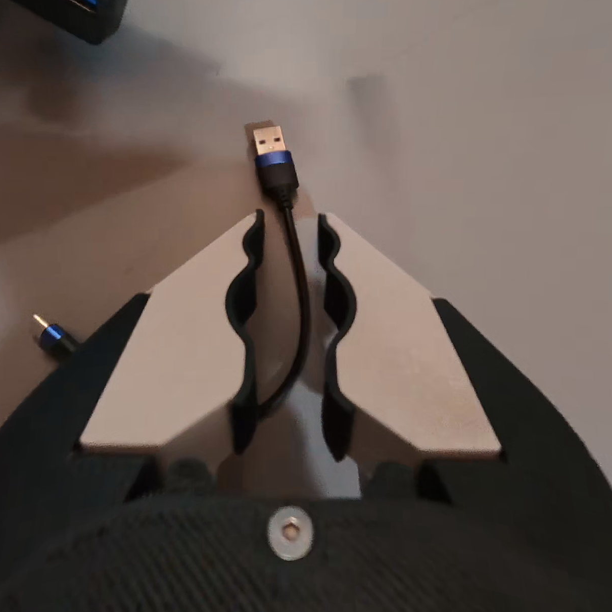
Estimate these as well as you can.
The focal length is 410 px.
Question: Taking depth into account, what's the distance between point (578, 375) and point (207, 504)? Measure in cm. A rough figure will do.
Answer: 15 cm

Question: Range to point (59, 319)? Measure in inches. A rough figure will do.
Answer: 6 in

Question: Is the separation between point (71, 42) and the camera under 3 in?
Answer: No

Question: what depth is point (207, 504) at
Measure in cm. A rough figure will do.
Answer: 6 cm

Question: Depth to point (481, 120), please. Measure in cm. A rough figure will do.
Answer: 17 cm

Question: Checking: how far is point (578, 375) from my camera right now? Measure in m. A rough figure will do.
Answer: 0.16 m

